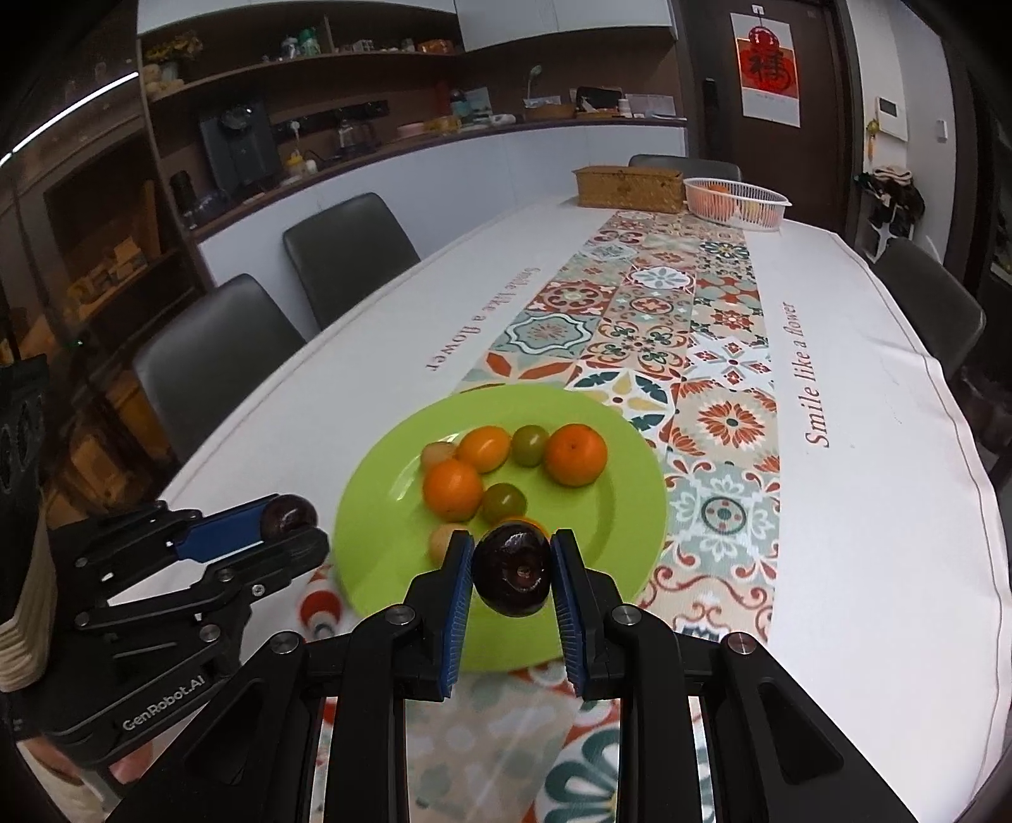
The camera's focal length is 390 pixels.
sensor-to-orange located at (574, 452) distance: 0.240 metres.
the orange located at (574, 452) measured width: 0.039 metres.
